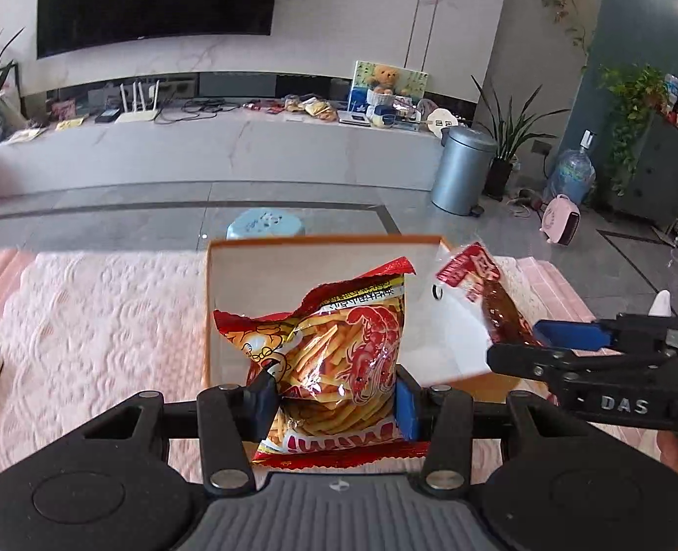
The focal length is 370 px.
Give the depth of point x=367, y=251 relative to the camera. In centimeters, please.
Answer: Looks like 43.8 cm.
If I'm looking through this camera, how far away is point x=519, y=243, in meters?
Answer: About 1.538 m.
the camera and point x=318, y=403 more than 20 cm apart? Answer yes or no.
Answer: no
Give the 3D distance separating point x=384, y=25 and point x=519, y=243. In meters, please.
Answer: Somewhere around 1.195 m.
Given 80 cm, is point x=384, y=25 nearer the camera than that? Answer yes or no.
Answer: no
